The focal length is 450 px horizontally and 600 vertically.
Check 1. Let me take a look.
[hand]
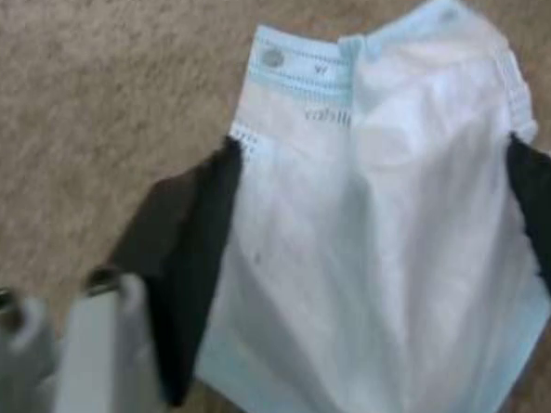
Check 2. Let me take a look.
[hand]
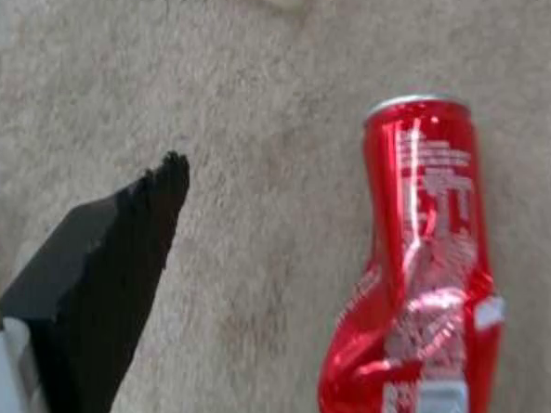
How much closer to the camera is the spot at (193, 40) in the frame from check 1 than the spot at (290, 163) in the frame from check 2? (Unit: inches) 3.0
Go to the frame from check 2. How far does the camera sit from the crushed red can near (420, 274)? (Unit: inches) 7.2
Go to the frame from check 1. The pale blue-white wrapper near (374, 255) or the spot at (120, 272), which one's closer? spot at (120, 272)
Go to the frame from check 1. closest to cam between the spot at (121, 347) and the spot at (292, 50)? spot at (121, 347)
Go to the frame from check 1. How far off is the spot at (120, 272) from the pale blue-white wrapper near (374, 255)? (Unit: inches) 2.2
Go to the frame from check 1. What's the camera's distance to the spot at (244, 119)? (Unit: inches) 6.0
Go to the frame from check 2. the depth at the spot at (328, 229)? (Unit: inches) 9.4
